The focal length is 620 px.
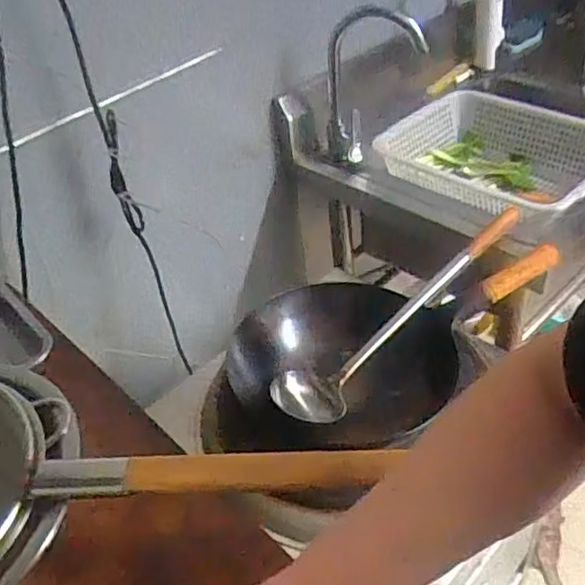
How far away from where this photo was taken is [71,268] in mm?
1054

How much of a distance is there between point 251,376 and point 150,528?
0.924 ft

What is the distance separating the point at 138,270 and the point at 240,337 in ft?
1.046

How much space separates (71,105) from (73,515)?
0.565 metres

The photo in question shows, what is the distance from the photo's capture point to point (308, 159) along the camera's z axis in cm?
121.9

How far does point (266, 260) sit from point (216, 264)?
102 millimetres

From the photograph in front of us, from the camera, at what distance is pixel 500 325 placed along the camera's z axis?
1030mm

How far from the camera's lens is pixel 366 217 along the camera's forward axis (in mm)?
1224

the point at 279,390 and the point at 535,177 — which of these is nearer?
the point at 279,390

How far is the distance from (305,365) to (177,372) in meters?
0.440

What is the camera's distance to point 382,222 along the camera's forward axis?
124.7 cm

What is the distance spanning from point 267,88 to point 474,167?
439 millimetres

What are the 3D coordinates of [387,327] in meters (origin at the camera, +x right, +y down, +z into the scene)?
(0.138, 0.051, 0.900)

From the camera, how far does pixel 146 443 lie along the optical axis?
2.362 feet

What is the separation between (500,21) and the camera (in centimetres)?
134.8

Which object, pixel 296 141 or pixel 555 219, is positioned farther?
pixel 296 141

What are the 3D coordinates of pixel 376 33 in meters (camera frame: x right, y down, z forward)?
(0.152, -0.468, 1.109)

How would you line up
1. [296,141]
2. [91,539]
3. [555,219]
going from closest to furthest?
[91,539] < [555,219] < [296,141]

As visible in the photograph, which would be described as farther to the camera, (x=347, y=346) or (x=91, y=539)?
(x=347, y=346)

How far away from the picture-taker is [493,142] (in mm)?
1255

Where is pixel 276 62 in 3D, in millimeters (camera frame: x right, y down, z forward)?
(-27, -390, 1044)

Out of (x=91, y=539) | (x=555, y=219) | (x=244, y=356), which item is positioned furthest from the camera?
(x=555, y=219)

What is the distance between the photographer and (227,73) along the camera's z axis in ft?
3.443
